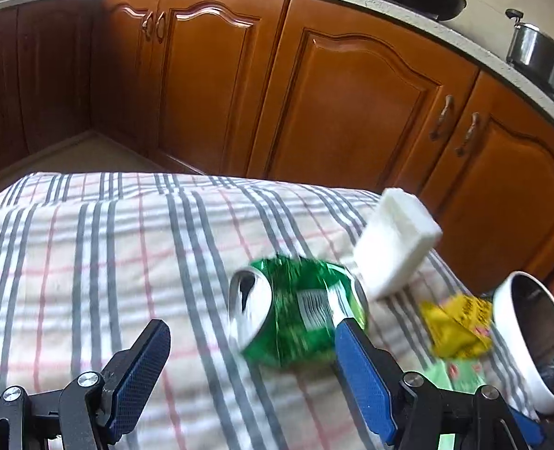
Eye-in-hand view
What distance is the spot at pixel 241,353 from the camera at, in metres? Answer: Approximately 0.147 m.
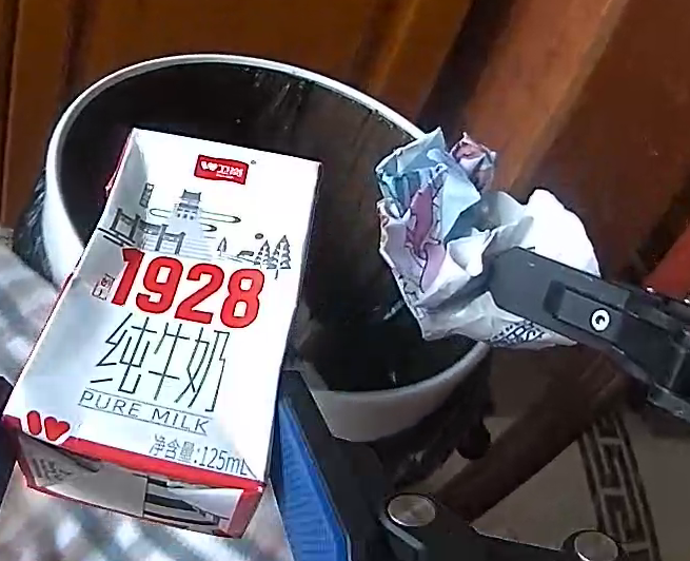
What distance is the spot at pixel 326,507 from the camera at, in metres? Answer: Approximately 0.086 m.
